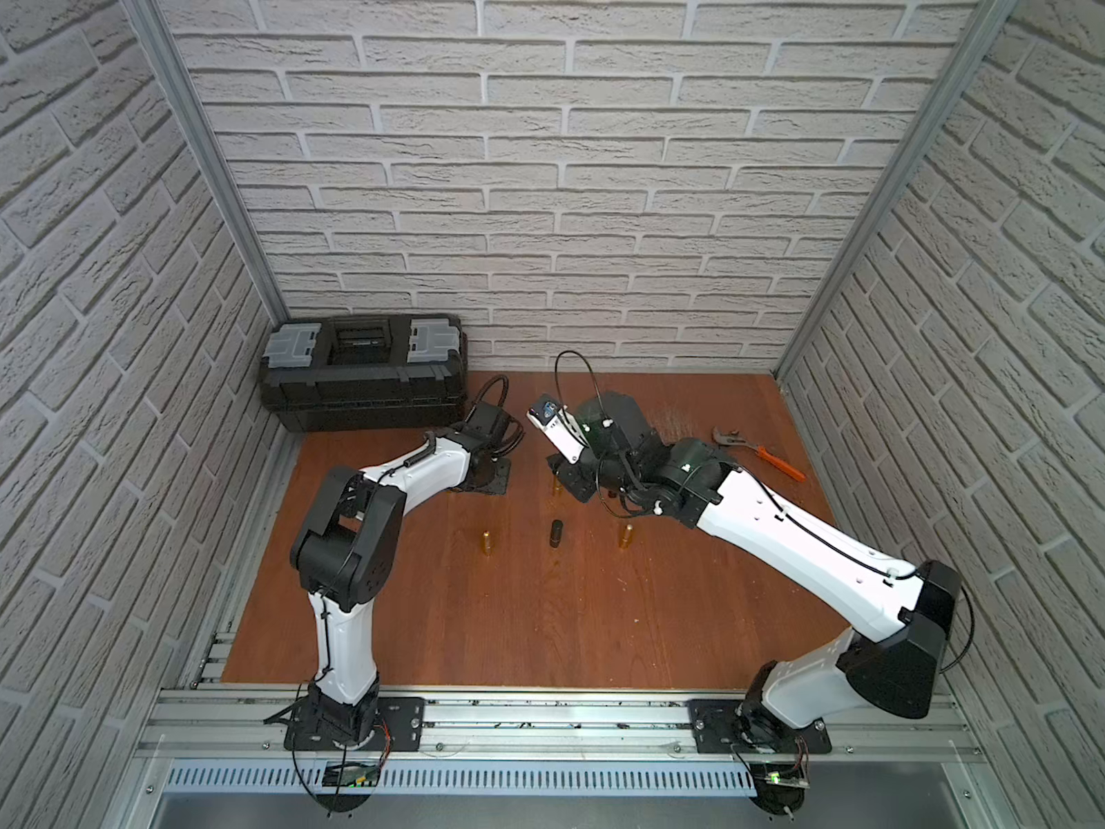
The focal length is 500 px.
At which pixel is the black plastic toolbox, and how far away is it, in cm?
(370, 370), 98.2 cm
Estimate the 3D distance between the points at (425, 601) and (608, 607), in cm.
32.1
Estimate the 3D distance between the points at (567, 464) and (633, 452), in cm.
13.1
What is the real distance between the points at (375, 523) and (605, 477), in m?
0.264
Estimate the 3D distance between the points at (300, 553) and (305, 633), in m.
0.394
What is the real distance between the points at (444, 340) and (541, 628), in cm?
58.7
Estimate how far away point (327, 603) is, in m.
0.544
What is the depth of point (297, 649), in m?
0.822
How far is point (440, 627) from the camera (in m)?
0.850
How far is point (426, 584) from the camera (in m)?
0.897
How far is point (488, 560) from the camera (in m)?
0.935
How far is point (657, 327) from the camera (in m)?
1.179
